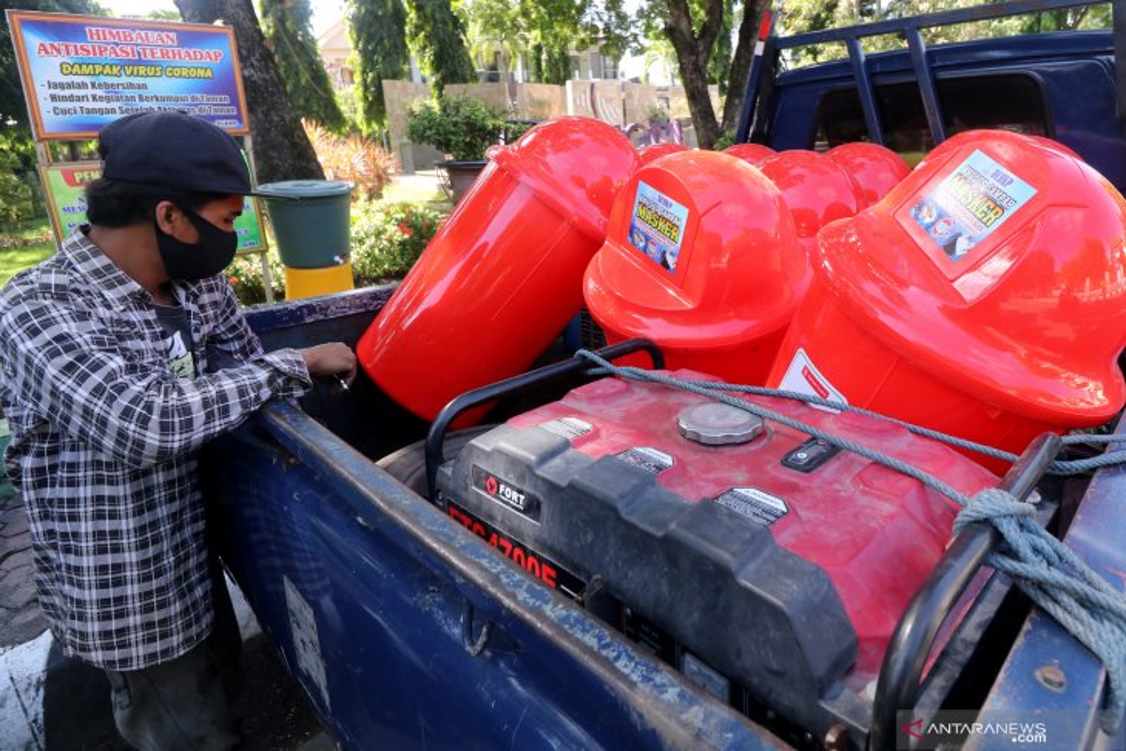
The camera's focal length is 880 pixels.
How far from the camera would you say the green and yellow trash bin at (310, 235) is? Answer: 399.5 centimeters.
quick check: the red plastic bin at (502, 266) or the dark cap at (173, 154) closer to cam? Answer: The dark cap.
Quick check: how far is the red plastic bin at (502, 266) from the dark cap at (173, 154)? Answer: 68.9 centimeters.
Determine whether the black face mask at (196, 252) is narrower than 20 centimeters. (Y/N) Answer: Y.
